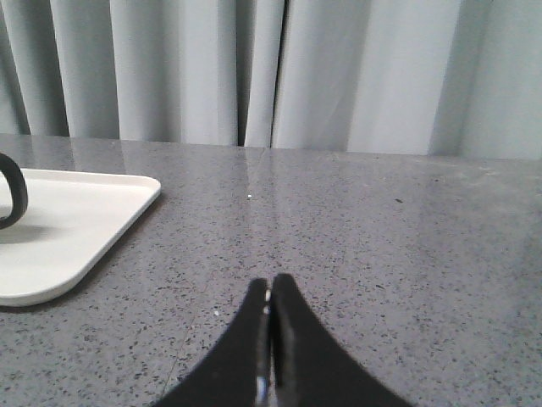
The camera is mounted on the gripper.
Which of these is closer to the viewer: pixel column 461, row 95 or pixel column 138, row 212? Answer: pixel column 138, row 212
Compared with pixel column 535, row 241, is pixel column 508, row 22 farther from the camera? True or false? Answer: true
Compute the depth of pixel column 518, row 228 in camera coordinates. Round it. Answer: 40 centimetres
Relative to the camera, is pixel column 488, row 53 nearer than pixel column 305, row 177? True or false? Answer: false
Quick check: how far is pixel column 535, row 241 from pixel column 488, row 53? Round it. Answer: 35 centimetres
